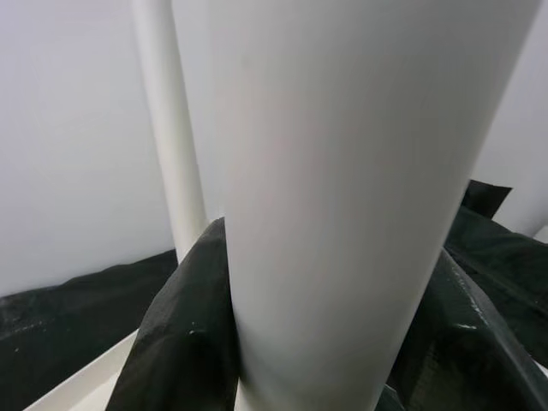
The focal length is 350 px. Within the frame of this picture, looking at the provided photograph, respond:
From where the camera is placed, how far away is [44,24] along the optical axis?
1.043 feet

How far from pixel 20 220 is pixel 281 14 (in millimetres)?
435

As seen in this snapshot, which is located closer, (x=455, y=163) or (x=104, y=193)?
(x=455, y=163)

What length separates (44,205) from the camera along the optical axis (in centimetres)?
38.0

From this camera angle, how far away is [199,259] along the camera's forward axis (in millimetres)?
68

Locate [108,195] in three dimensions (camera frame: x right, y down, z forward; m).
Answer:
(-0.197, -0.007, 0.404)

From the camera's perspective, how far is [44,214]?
383 mm

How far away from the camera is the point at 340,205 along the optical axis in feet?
0.18

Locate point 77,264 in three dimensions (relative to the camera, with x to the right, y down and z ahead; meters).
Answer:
(-0.243, 0.076, 0.421)

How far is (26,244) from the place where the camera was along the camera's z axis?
387 millimetres

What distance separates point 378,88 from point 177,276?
0.156 ft

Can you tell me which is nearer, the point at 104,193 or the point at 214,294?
the point at 214,294

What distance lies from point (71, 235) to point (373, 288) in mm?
434

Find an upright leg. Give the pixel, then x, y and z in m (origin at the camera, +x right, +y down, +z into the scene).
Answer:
[342,170], at (0.009, -0.005, 0.051)

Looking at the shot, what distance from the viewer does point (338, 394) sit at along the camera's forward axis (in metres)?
0.06

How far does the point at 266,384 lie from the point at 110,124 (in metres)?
0.38

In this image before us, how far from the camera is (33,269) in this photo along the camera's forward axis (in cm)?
40.1

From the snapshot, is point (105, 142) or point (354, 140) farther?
point (105, 142)
